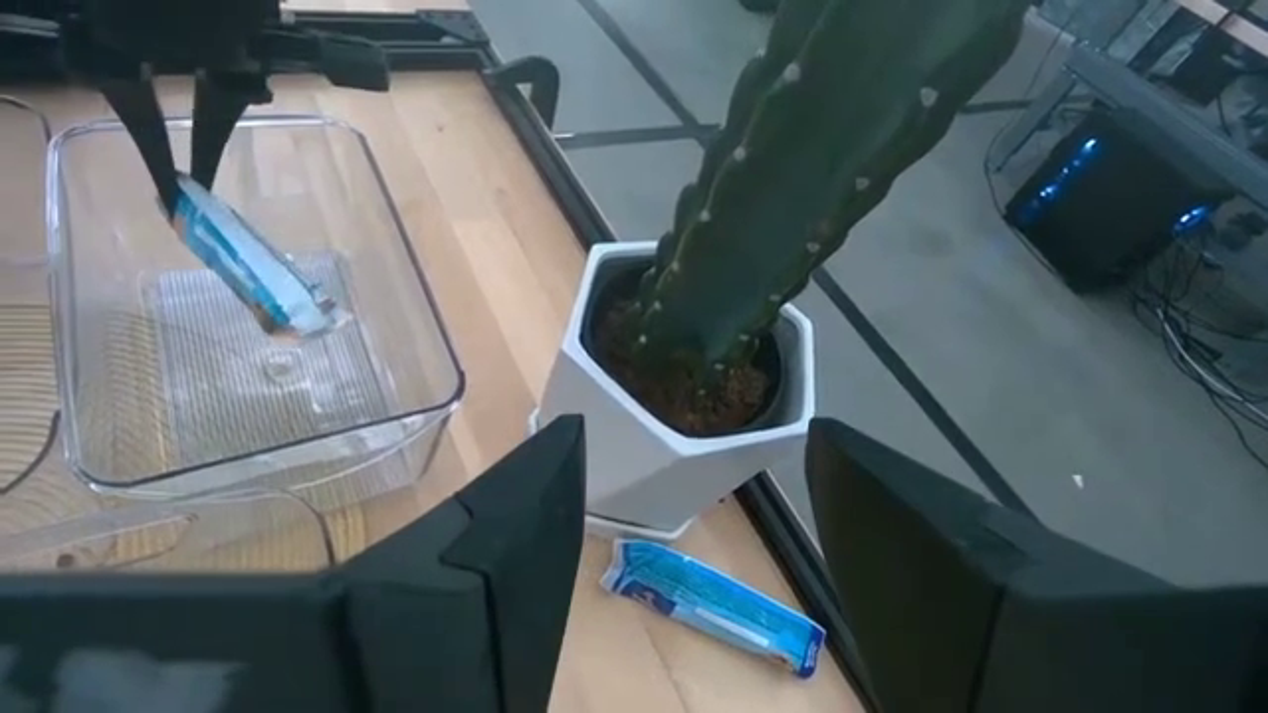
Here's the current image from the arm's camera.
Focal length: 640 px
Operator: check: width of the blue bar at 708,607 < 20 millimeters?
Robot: Nope.
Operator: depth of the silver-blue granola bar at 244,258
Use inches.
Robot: About 11.8 inches.
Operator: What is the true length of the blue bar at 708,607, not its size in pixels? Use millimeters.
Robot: About 131 millimeters.
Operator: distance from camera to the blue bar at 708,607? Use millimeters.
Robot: About 360 millimeters.
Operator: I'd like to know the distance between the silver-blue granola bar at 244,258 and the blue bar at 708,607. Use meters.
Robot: About 0.301 meters.
